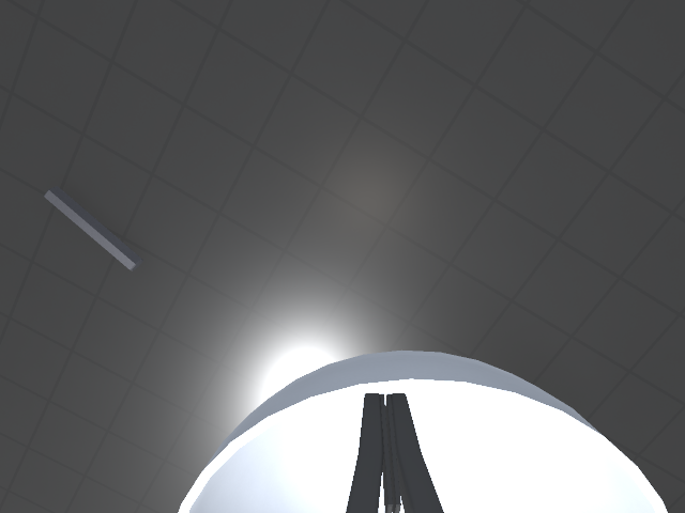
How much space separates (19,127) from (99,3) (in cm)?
6.1

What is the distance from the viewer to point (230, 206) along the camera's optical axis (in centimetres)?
17.0

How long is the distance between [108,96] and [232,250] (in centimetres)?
7.8

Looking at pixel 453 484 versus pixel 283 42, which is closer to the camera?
pixel 283 42

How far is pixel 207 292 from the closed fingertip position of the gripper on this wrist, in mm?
102

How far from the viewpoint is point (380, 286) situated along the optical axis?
0.176 m

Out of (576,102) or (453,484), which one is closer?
(576,102)

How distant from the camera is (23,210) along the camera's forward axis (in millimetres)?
175

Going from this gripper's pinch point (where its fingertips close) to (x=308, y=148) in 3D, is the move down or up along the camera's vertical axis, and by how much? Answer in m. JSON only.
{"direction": "up", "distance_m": 0.085}

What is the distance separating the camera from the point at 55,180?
0.561ft

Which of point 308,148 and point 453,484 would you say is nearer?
point 308,148

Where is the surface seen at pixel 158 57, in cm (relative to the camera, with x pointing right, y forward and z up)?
(-7.2, 15.7, 7.8)

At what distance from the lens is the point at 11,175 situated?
0.563 ft

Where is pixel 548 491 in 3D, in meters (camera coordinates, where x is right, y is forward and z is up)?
(0.086, 0.168, -0.098)

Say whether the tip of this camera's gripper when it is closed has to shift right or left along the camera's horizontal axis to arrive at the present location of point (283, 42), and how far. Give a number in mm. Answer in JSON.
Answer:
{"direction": "left", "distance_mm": 34}

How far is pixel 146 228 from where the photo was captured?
0.572 ft

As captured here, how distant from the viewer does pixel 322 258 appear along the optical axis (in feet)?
0.570

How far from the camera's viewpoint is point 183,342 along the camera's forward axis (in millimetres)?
187

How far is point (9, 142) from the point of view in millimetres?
168

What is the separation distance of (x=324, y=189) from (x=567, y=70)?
0.103 metres

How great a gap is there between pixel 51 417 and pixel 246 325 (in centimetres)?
11.3

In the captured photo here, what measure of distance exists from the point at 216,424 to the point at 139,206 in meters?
0.109

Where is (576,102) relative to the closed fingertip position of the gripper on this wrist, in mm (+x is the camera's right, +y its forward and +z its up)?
(78, 41, 100)

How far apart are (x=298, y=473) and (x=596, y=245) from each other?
0.167 metres

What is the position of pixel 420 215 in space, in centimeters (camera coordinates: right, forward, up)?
(3.2, 16.7, 1.7)
